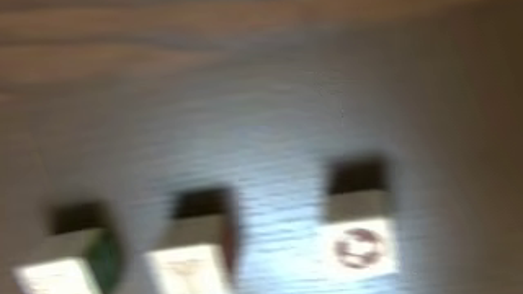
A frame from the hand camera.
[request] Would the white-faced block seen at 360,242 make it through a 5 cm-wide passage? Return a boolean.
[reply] true
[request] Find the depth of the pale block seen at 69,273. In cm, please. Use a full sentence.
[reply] The pale block seen at 69,273 appears at a camera distance of 24 cm.
